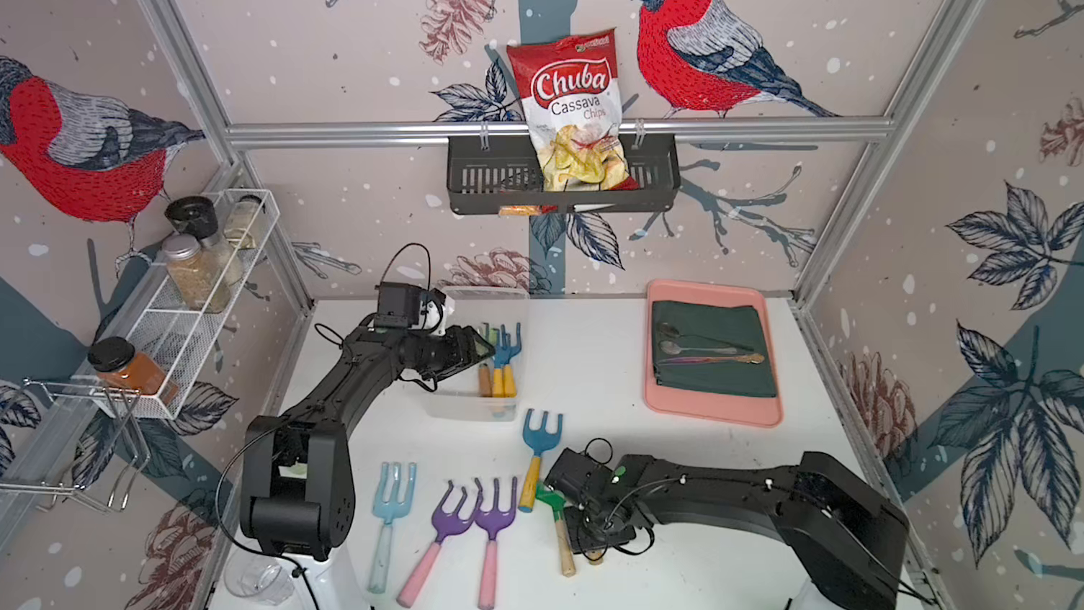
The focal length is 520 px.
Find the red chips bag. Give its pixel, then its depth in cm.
(570, 87), 83.0 cm
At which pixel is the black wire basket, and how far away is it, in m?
(482, 172), 0.962 m
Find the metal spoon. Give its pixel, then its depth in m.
(668, 346), 1.110 m
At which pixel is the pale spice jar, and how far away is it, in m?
(242, 225), 0.858 m
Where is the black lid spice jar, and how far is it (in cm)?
(195, 217), 74.0 cm
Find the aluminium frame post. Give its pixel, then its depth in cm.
(183, 21), 81.5 cm
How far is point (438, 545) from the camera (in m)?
0.864
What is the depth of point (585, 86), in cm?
84.1
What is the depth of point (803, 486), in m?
0.505
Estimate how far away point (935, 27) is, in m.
0.823
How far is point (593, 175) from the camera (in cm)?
88.3
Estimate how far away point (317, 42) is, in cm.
85.7
